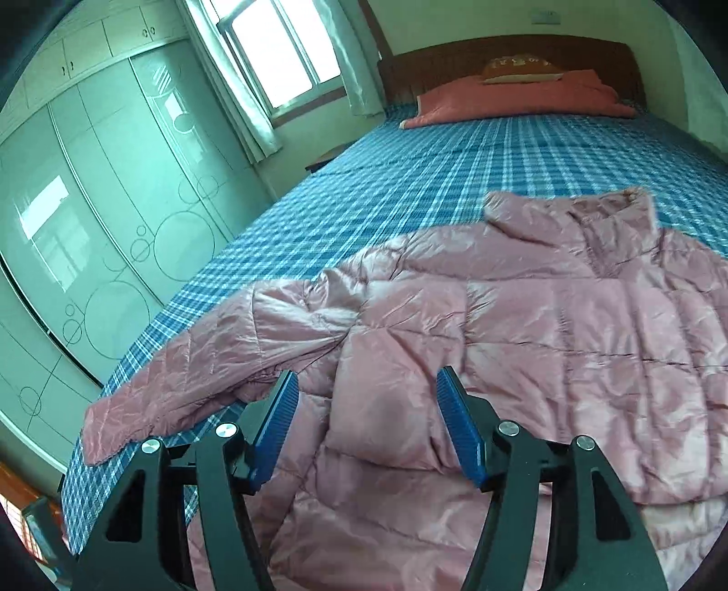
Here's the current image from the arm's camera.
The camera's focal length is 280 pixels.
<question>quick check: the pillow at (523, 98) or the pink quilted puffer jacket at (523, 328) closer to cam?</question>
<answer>pink quilted puffer jacket</answer>
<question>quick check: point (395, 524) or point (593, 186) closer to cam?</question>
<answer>point (395, 524)</answer>
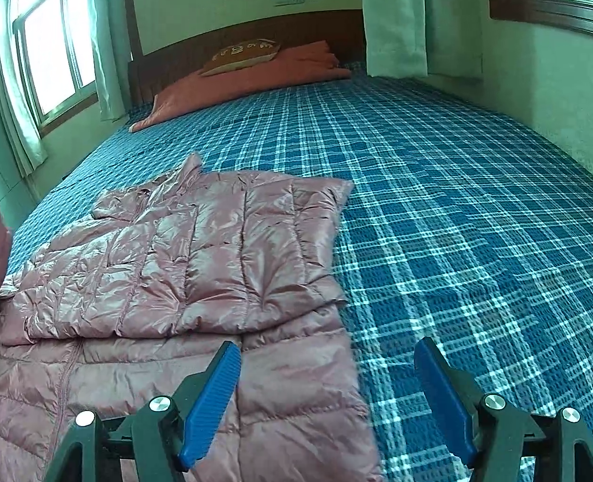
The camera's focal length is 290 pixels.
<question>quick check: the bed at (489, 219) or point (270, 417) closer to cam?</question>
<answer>point (270, 417)</answer>
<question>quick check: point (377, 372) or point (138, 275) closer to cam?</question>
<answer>point (377, 372)</answer>
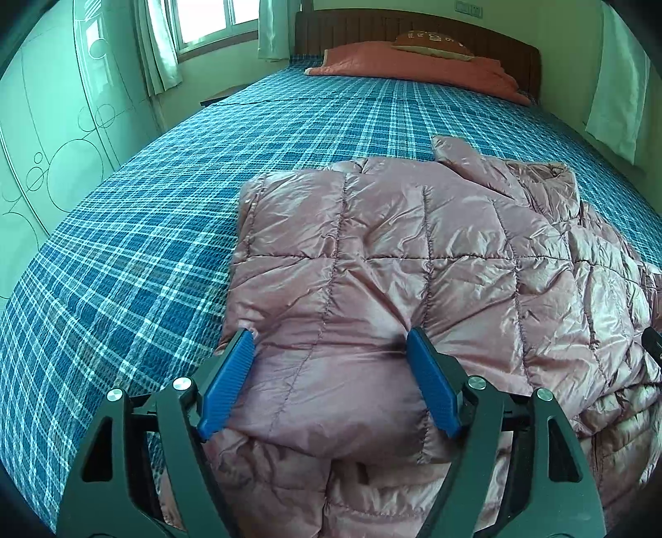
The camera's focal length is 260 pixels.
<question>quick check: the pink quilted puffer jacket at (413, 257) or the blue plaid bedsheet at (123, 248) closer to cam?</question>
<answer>pink quilted puffer jacket</answer>
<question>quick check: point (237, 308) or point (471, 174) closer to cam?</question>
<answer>point (237, 308)</answer>
